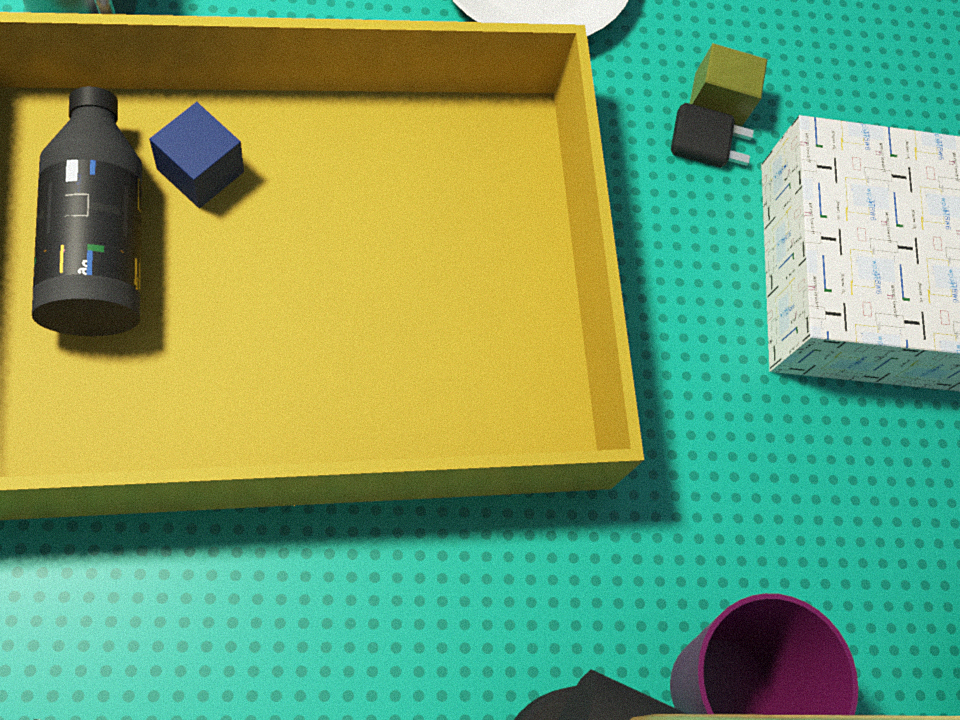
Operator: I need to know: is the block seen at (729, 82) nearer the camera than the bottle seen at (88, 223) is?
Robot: nope
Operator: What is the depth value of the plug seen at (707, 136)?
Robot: 803 millimetres
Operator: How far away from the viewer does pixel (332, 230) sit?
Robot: 748 millimetres
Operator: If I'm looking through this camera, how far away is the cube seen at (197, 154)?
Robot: 707 millimetres
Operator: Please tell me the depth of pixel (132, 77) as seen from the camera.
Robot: 748 millimetres
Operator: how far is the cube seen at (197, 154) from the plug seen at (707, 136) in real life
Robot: 357 millimetres
